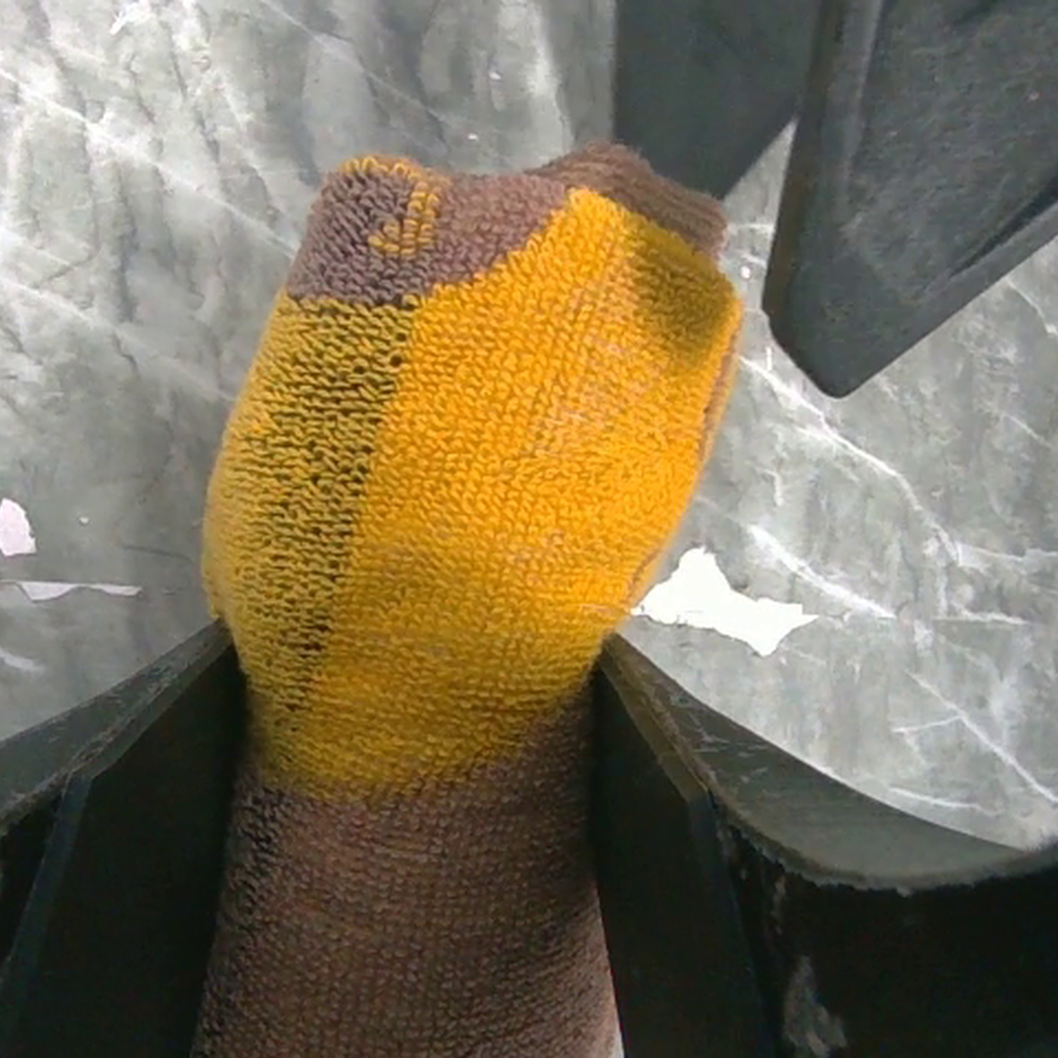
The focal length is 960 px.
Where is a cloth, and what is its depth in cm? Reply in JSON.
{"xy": [486, 391], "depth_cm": 10.6}
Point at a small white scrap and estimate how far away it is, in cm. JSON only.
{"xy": [12, 530], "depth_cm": 15.0}
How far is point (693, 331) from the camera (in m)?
0.115
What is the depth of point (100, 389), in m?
0.154
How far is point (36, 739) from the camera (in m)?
0.096
